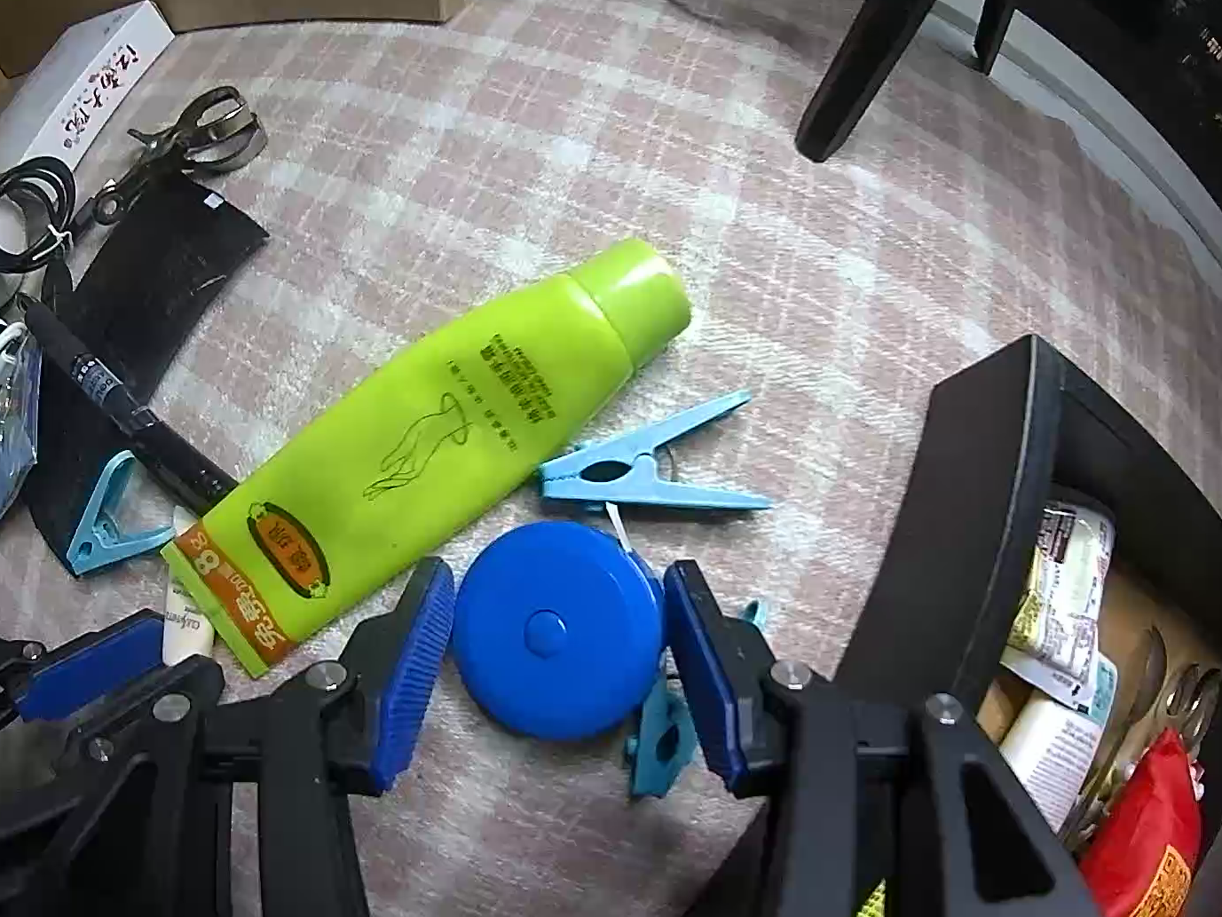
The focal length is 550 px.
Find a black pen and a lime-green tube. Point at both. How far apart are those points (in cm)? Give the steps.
Black pen: at (185, 472), depth ≈ 12.7 cm
Lime-green tube: at (456, 420), depth ≈ 12.4 cm
Gap in the image plane ≈ 8.2 cm
Depth gap = 12.7 - 12.4 = 0.3 cm
Straight-line distance = √(gap in the image plane² + depth gap²) = √(8.2² + 0.3²) = 8.2 cm
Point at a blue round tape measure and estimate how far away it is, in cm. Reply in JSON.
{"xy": [555, 608], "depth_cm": 10.8}
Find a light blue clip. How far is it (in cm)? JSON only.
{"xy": [619, 468], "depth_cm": 12.6}
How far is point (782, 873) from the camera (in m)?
0.041
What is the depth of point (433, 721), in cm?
12.4
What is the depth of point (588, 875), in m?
0.112
